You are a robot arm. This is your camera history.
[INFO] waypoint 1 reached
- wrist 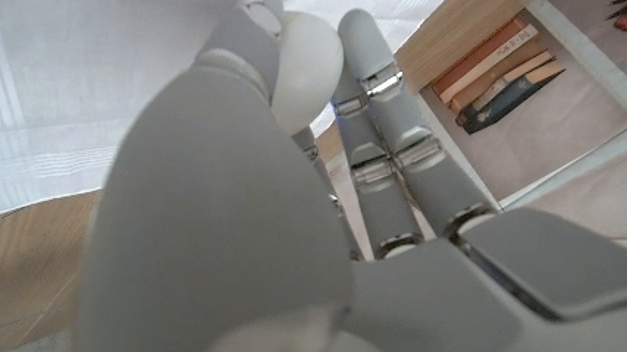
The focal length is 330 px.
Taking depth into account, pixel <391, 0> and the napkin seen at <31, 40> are 10.1 inches apart.
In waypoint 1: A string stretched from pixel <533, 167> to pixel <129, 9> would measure 18.5 inches.
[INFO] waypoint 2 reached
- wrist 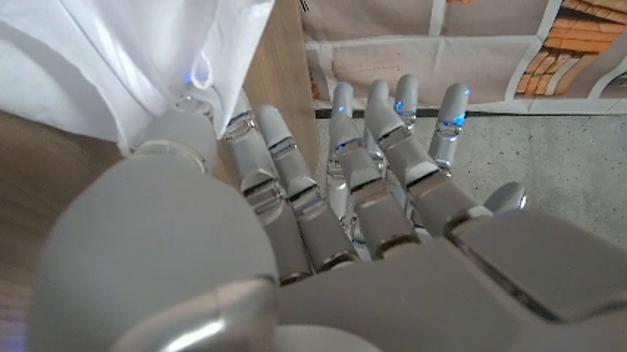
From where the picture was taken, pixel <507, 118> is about 34.7 inches away.
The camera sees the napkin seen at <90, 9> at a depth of 4.8 inches.
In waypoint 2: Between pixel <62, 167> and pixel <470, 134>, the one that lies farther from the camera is pixel <470, 134>.
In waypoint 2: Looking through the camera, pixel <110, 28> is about 5.0 inches away.
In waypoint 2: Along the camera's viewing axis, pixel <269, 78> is 17.9 inches out.
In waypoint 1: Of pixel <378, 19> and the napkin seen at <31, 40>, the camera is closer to the napkin seen at <31, 40>.
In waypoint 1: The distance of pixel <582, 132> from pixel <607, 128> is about 0.8 inches.
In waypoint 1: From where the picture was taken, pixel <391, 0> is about 11.2 inches away.
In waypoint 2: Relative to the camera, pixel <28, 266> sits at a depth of 5.6 inches.
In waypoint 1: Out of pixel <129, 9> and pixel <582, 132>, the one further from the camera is pixel <582, 132>.
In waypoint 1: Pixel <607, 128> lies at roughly 16.1 inches from the camera.
